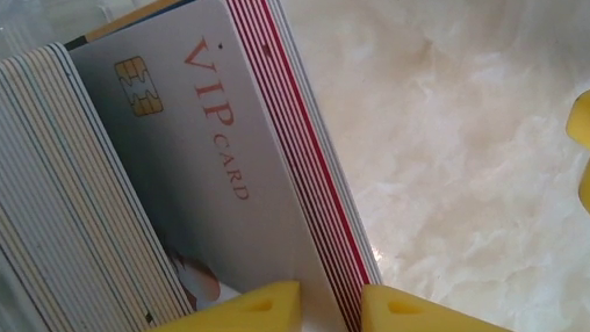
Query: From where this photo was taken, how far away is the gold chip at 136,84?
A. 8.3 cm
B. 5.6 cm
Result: A. 8.3 cm
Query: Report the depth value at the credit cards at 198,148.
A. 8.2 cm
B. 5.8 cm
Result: A. 8.2 cm
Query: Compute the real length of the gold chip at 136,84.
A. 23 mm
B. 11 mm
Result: B. 11 mm
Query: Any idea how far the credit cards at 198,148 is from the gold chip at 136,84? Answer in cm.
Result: 1.6 cm.
